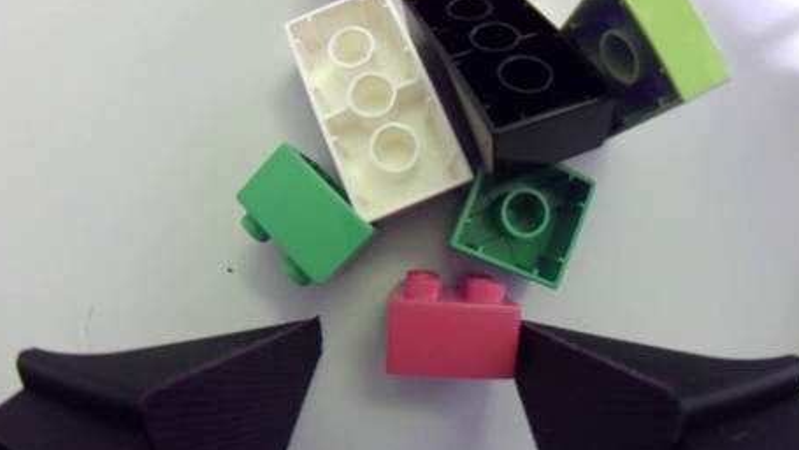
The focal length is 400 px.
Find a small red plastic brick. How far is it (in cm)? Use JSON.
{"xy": [455, 324], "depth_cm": 9.1}
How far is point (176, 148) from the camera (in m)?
0.124
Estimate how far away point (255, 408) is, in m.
0.078
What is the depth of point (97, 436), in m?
0.039
